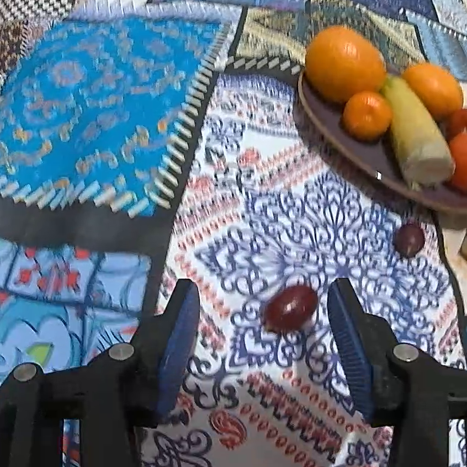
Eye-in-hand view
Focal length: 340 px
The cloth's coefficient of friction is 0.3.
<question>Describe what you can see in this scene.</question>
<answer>A dark gripper is reaching down over a colourful patterned patchwork cloth, with a small dark red oval item between its two fingers. Another small dark item lies on the cloth nearby. At the upper right is a dark plate holding orange and red fruits and a long yellowish item.</answer>
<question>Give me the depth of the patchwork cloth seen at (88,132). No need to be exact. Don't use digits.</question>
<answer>Twenty centimetres.</answer>
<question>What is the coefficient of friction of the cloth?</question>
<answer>The cloth's coefficient of friction is 0.3.</answer>
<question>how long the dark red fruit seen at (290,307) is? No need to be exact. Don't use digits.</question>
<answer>Three centimetres.</answer>
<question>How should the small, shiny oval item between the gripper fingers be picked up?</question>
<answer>Close the fingers slowly and grip it lightly around its sides, so that it isn't squashed and doesn't slip away.</answer>
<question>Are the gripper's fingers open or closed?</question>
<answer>Open</answer>
